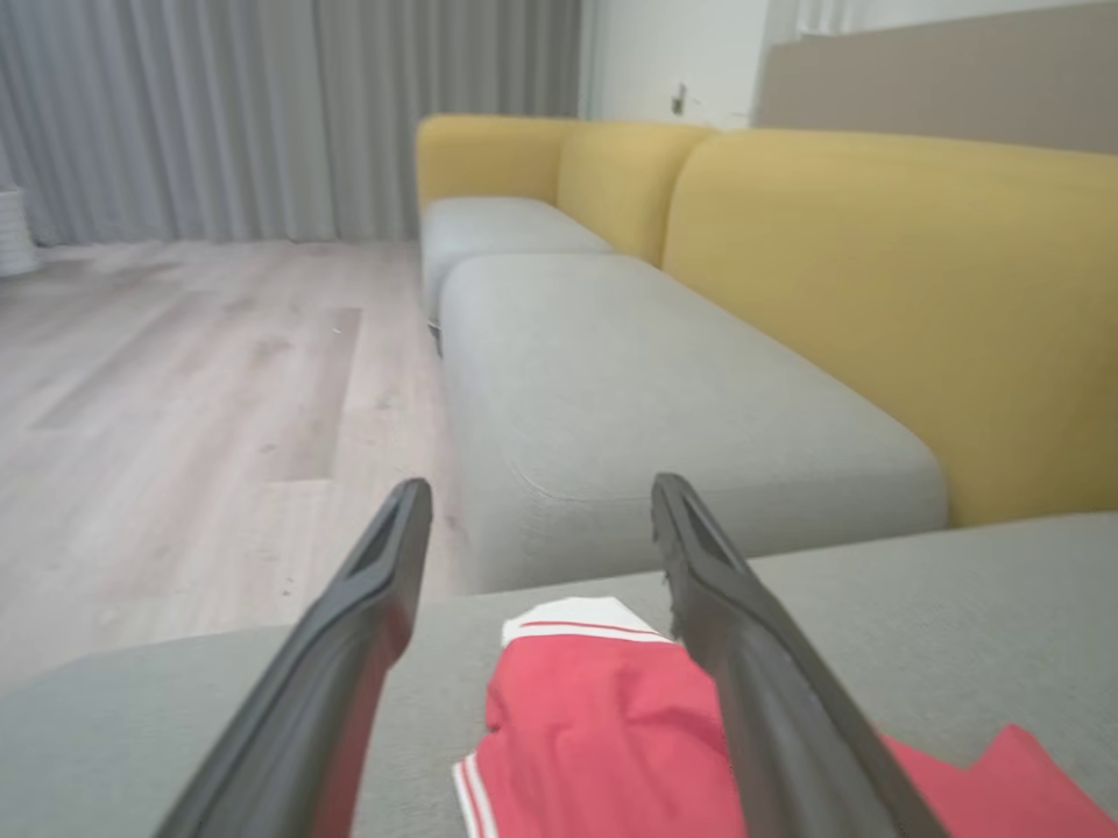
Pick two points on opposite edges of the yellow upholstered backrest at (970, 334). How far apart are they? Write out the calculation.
Real size ≈ 50.9 cm
Opposite edges: (953, 517), (989, 145)
Apparent size = √((989 − 953)² + (517 − 145)²) = 374 px
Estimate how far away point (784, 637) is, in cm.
7.0
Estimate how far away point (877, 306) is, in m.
0.84
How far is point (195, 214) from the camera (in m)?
3.23
